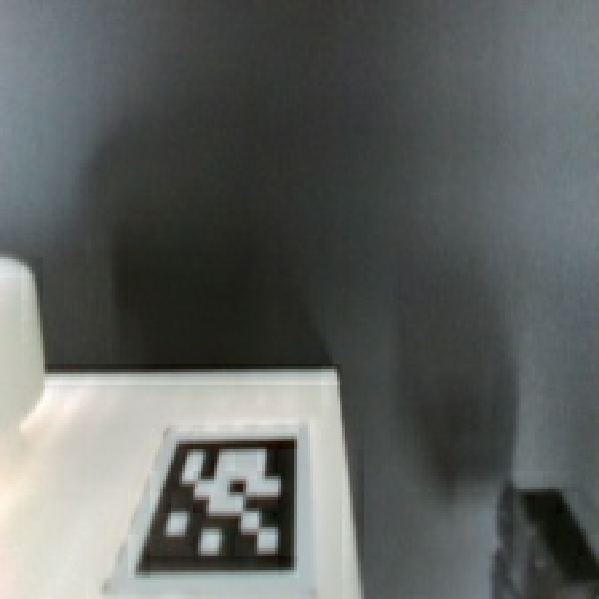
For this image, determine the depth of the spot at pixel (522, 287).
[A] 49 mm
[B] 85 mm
[B] 85 mm
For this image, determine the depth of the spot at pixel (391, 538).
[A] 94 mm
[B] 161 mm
[A] 94 mm
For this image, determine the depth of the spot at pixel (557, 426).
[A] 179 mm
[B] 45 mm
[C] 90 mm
[C] 90 mm
